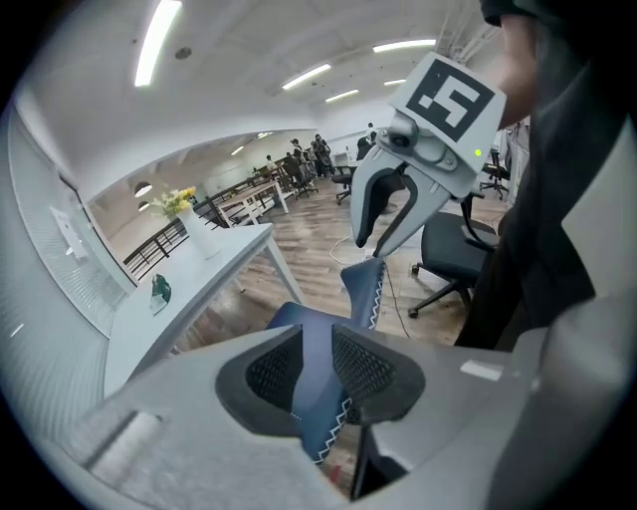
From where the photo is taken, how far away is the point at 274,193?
4125mm

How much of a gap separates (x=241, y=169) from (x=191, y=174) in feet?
5.700

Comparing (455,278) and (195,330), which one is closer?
(455,278)

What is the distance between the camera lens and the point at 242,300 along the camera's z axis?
145.6 centimetres

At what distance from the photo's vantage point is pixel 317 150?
468.3 centimetres

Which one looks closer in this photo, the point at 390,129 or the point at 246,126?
the point at 390,129

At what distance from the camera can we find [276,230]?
8.804 ft

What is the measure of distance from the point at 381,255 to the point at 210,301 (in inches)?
22.66

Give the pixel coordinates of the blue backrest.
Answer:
[366,289]

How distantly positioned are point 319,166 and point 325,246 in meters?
4.411

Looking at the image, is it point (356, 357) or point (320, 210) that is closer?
point (356, 357)

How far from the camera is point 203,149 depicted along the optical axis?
3532 mm

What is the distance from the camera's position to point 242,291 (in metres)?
1.566

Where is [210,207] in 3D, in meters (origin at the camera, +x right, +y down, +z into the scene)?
(-2.620, -1.123, 3.166)

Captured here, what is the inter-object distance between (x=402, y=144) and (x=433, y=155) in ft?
0.094

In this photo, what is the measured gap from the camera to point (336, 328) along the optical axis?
0.102 metres

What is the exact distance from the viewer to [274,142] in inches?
183.69

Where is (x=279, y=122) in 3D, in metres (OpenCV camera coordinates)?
(-1.184, -4.143, 3.762)
